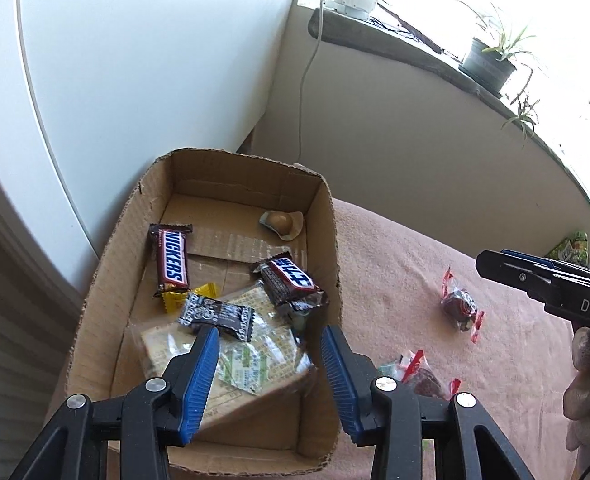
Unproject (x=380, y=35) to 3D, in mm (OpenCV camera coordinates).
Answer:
(204, -464, 485)

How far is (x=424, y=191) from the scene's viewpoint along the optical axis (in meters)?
0.770

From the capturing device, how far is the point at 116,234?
0.179m

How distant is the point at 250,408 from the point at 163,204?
0.696 feet

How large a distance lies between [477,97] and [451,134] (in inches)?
5.22

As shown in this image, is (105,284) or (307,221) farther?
(307,221)

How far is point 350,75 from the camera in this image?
57.4 cm

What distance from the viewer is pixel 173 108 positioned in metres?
0.244

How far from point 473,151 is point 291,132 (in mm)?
514

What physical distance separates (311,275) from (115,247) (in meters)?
0.172

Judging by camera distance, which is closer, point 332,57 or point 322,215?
point 322,215

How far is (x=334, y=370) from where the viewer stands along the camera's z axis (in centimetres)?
8.7

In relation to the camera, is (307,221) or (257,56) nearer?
(307,221)

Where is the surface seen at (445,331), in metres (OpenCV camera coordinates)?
(0.179, 0.103, 0.280)

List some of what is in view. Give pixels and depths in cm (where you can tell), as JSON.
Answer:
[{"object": "clear cracker pack", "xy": [257, 361]}, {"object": "black-wrapped snack", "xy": [217, 314], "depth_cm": 18.0}, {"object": "small foil cup", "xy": [280, 224], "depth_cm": 28.2}, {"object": "cardboard box", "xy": [104, 302], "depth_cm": 16.2}, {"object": "yellow candy", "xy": [176, 299]}, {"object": "white cabinet wall", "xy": [140, 72], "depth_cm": 16.5}]

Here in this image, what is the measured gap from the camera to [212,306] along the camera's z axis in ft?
0.606

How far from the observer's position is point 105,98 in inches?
5.56

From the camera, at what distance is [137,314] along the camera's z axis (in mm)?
203
